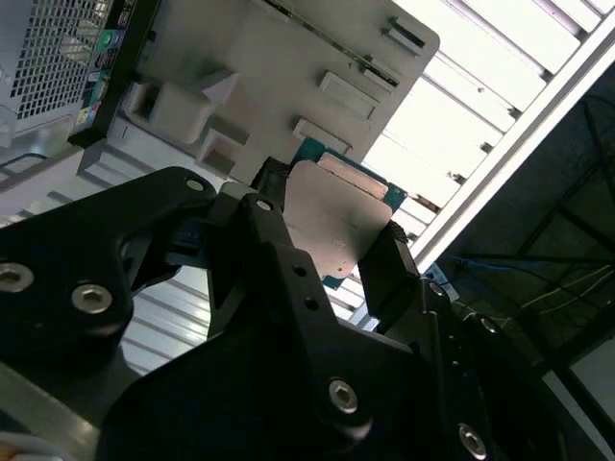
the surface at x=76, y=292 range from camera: 63 mm
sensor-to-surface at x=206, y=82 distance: 263 mm
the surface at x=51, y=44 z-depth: 232 mm
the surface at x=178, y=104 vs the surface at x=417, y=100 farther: the surface at x=417, y=100
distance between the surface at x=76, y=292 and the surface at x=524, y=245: 1526 mm
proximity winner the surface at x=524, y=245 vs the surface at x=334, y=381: the surface at x=334, y=381
